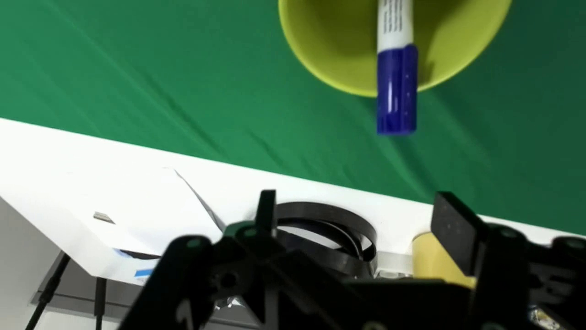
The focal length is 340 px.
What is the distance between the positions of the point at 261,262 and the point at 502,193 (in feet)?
1.158

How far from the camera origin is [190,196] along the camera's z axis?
52.5 cm

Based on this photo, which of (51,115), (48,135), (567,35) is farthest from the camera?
(48,135)

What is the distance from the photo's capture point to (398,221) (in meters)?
0.495

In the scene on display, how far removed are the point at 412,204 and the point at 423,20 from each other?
1.080 feet

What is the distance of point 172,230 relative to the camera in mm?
636

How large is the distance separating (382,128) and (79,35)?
26.6 centimetres

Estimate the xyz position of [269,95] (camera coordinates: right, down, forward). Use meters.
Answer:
(-0.022, -0.064, 0.299)

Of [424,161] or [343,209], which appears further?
[343,209]

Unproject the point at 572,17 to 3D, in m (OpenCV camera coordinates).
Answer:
(0.172, -0.093, 0.208)

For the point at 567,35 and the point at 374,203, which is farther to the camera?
the point at 374,203

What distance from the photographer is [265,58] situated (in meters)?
0.268

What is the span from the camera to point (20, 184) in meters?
0.596

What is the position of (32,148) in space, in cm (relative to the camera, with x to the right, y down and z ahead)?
(-37.9, -2.7, 48.6)

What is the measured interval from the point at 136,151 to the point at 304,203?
24.1 cm

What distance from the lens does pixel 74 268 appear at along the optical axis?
1.490 meters

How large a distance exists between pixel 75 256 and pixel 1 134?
0.574 metres

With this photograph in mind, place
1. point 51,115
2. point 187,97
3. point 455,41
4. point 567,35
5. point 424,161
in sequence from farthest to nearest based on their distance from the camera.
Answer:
point 51,115 > point 424,161 > point 187,97 > point 567,35 > point 455,41

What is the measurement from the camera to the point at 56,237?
817mm

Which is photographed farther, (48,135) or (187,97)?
(48,135)

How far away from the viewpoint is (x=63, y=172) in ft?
1.734

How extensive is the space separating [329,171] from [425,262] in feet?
0.724

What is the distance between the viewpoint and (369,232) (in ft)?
1.684
